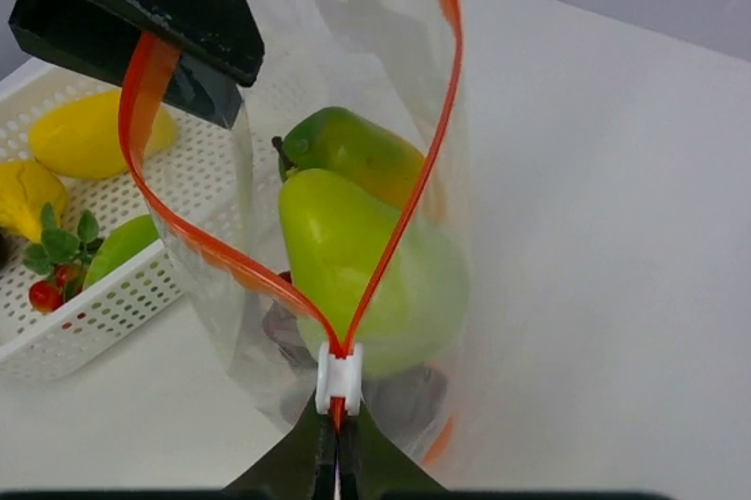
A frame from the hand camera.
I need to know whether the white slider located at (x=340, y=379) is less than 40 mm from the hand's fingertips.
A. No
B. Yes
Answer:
B
